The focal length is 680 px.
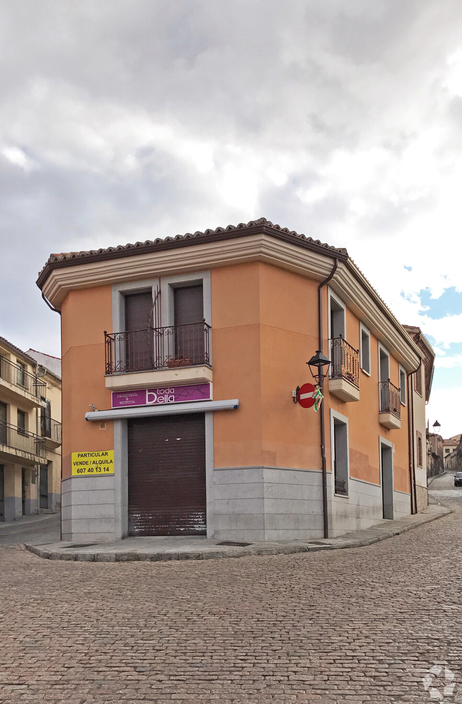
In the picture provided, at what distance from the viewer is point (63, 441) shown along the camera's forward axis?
16156 mm

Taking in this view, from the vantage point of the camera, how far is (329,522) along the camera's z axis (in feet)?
48.1

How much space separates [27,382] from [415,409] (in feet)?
59.0

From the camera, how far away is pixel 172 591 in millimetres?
8070

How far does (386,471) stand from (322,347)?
8.58 m

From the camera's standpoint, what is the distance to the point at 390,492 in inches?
877

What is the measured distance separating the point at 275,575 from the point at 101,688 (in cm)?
477

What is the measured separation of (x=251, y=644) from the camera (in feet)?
18.4

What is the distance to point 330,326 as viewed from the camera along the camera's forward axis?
16297mm

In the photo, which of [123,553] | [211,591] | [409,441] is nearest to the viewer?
[211,591]

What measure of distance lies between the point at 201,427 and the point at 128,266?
3.91 metres

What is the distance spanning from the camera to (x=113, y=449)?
49.2 feet

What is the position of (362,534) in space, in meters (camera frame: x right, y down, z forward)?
(2.99, 4.14, 15.44)

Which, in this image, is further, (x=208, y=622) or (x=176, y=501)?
(x=176, y=501)

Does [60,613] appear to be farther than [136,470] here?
No

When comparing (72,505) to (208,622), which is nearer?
(208,622)

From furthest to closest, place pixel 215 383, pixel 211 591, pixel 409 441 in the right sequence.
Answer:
pixel 409 441, pixel 215 383, pixel 211 591

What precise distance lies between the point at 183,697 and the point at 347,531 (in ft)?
39.3

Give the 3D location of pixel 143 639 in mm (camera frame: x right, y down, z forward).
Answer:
(-757, 2472, 5844)

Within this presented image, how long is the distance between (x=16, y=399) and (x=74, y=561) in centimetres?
2073

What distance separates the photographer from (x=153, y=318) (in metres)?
15.2

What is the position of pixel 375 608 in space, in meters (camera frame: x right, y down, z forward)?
(1.47, 2.59, 6.86)

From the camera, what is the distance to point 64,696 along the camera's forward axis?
453 cm
